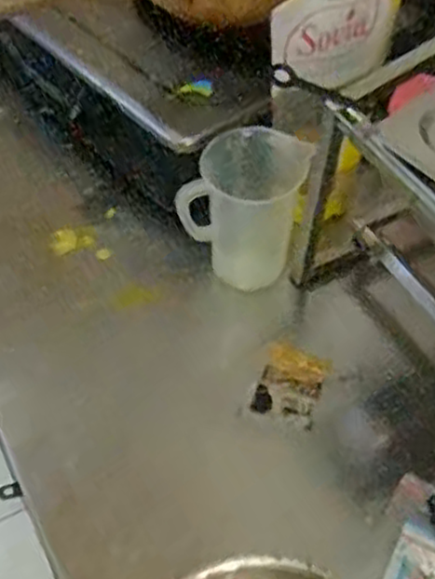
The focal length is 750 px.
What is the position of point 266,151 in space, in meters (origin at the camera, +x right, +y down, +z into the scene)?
(0.046, -0.129, 0.697)

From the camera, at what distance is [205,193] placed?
2.168 feet

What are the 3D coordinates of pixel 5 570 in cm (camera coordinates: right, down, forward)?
(-37.6, 49.7, 134.6)

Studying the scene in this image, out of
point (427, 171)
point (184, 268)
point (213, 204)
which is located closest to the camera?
point (427, 171)

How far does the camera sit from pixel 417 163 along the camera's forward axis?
520 millimetres

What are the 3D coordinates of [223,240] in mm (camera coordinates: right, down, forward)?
(6, -47, 721)

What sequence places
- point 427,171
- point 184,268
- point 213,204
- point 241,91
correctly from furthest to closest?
point 184,268
point 241,91
point 213,204
point 427,171

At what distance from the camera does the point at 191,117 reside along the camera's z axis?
30.77 inches

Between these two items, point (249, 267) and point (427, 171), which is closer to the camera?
point (427, 171)

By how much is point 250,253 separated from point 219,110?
0.157 meters

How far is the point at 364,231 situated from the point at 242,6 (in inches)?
9.70

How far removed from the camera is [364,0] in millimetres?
653

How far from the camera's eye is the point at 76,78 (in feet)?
2.462

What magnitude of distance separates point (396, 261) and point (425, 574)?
306mm

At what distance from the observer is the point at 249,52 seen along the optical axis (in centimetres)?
73.6

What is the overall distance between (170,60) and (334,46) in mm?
173

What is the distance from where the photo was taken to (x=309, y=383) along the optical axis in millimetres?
679

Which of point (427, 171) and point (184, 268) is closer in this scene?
point (427, 171)

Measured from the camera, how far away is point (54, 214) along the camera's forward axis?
0.896m

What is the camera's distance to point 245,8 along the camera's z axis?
0.706 meters

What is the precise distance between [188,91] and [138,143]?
95 mm

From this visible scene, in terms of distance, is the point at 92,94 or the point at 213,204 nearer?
the point at 213,204

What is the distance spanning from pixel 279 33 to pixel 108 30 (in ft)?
0.584
